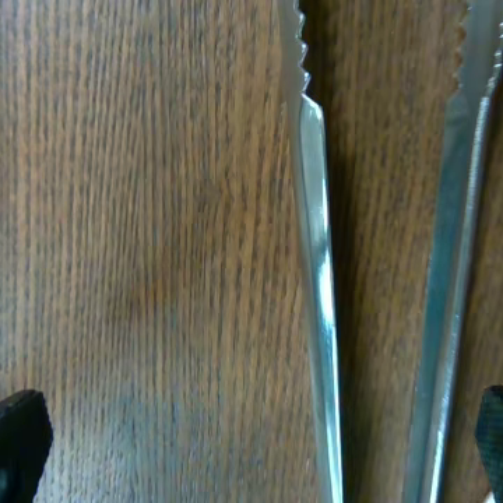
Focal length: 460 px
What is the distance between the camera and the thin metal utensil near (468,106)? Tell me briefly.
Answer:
Roughly 99 mm from the viewpoint.
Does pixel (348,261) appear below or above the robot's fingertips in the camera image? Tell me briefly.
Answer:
In the camera image, pixel (348,261) is above the robot's fingertips.
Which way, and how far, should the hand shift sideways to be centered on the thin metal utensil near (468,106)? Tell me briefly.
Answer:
Close to 45 mm right.
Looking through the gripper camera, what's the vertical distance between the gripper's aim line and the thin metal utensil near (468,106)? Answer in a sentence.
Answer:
Offset is 57 mm up.
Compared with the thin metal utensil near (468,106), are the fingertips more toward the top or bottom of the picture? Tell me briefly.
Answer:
The fingertips are nearer the bottom of the picture than the thin metal utensil near (468,106).
